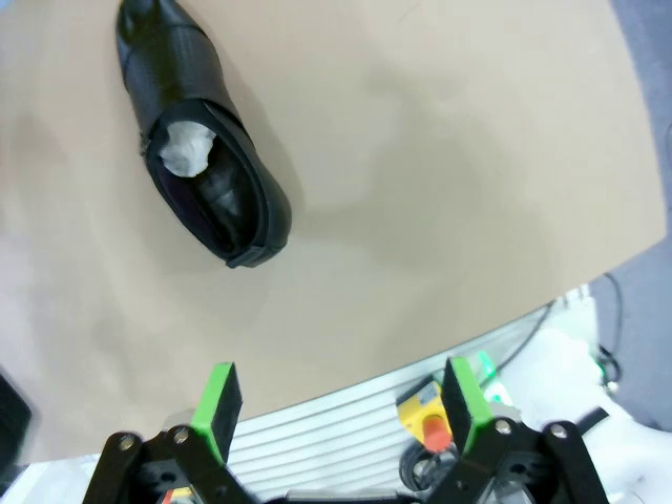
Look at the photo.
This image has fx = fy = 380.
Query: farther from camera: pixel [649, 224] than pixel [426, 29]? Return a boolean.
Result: true
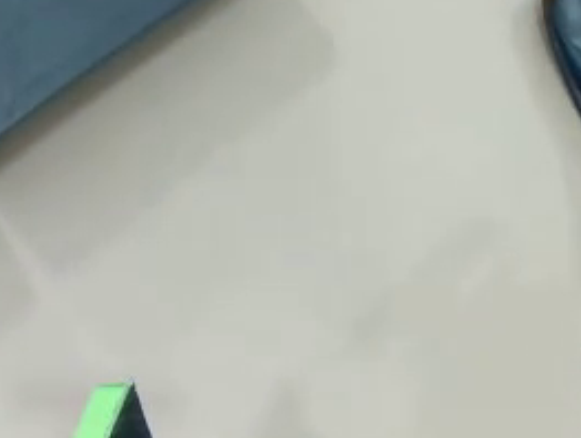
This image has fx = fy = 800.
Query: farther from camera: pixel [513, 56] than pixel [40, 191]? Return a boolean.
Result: true
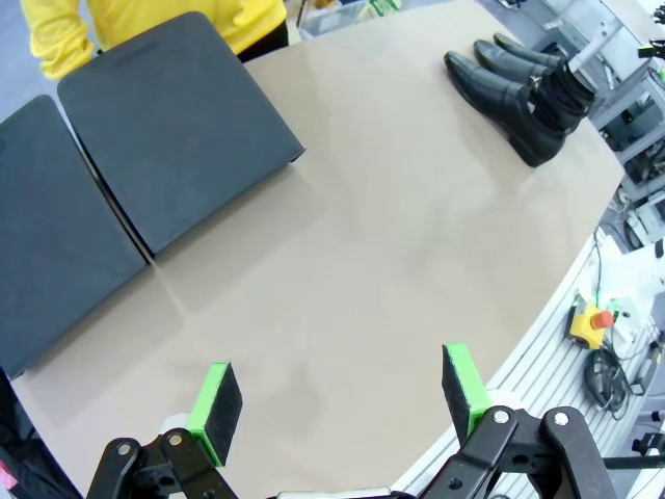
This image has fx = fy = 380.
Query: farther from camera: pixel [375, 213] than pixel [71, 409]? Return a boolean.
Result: true
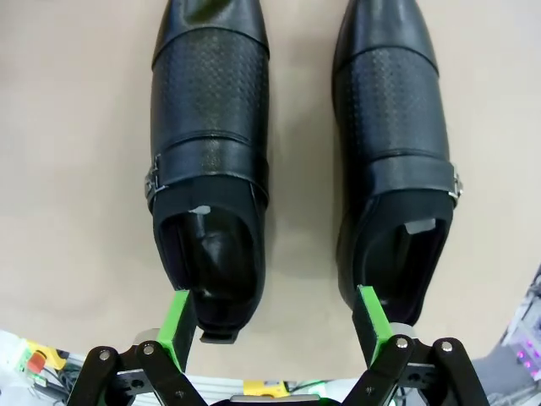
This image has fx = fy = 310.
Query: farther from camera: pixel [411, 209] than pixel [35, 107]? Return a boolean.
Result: false
